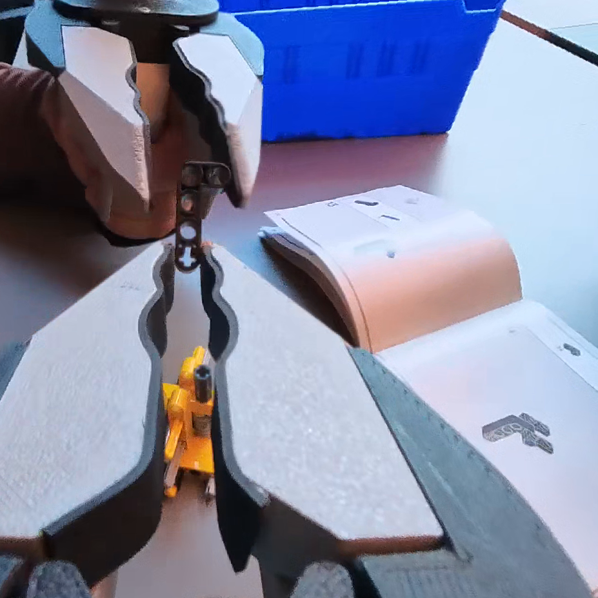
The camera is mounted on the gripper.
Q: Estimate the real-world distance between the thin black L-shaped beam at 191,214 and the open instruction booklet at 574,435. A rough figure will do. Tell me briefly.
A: Somewhere around 0.20 metres.
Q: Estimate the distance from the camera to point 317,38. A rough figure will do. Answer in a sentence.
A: The depth is 0.37 metres.
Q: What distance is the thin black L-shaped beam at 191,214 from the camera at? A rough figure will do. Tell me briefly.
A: Approximately 0.14 metres.
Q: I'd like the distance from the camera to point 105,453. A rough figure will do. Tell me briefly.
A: Maybe 0.07 metres.
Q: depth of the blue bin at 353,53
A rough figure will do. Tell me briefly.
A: Approximately 0.39 metres.
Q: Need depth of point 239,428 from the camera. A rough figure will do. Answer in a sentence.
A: Its depth is about 0.08 metres.
